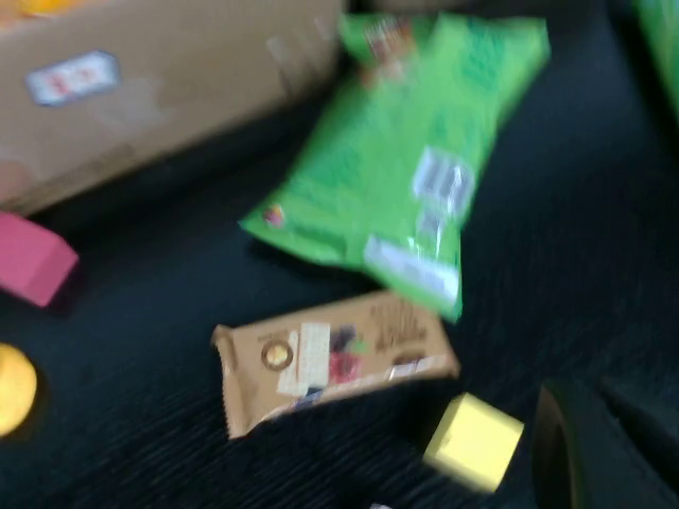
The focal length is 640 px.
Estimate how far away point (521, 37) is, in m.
0.449
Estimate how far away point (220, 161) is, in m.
0.432
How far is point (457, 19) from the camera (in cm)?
51.7
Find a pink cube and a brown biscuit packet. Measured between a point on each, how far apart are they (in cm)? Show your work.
Pink cube: pixel (38, 260), depth: about 36.1 cm
Brown biscuit packet: pixel (352, 347), depth: about 36.5 cm
Offset across the image: about 18.3 cm
Depth offset = 36.5 - 36.1 = 0.4 cm
Straight-line distance = sqrt(offset across the image^2 + depth offset^2) = sqrt(18.3^2 + 0.4^2) = 18.3 cm
